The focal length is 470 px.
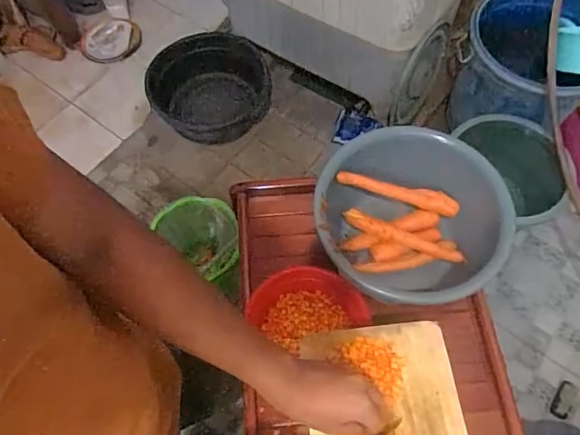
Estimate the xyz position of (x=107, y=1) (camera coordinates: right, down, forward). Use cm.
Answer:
(-69.9, -83.1, 178.7)

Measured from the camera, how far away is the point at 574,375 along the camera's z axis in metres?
1.330

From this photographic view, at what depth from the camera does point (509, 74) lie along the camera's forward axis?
136.9 centimetres

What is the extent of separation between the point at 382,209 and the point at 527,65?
0.783 m

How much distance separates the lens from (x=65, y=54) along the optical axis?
5.875 feet

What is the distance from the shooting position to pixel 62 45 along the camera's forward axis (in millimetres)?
1799

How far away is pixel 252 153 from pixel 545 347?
1091mm

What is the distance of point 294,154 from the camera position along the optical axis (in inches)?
66.98

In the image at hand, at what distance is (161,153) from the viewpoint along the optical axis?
1656mm

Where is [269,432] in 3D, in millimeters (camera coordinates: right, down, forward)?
(-32, 336, 730)

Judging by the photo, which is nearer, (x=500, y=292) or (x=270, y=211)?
(x=270, y=211)

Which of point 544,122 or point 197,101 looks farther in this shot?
point 197,101

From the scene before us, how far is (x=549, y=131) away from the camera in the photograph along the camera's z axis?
132.1 cm

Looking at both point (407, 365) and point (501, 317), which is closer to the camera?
point (407, 365)

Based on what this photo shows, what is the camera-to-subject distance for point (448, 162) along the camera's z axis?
31.46 inches

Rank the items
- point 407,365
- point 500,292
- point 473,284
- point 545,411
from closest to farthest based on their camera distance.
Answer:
point 407,365, point 473,284, point 545,411, point 500,292

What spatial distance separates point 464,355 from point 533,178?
806mm

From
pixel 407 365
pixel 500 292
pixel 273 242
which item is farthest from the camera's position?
pixel 500 292

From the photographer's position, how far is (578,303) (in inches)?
54.88

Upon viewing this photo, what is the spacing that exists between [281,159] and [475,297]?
3.345 ft

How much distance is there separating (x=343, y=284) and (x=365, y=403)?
13.08 inches

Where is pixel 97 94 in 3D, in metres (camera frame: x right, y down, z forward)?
(-0.727, -0.465, 1.758)

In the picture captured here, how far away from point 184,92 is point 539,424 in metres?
1.549
